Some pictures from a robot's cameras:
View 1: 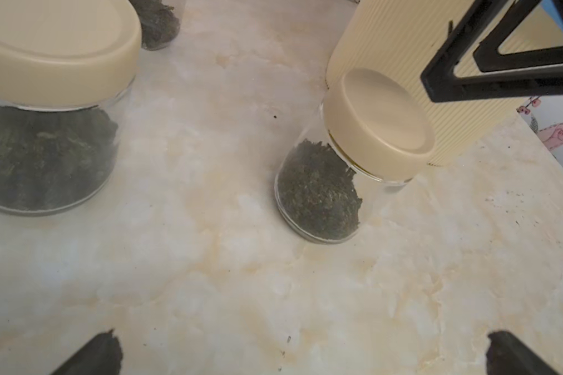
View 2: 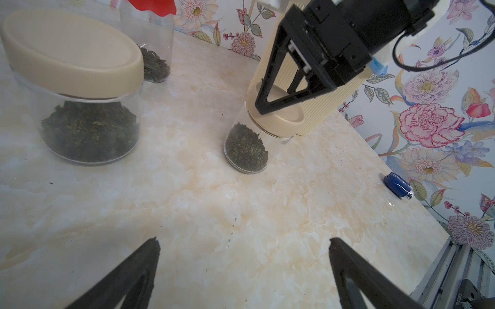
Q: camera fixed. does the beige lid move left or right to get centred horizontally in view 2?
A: Right
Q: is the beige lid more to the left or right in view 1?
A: Left
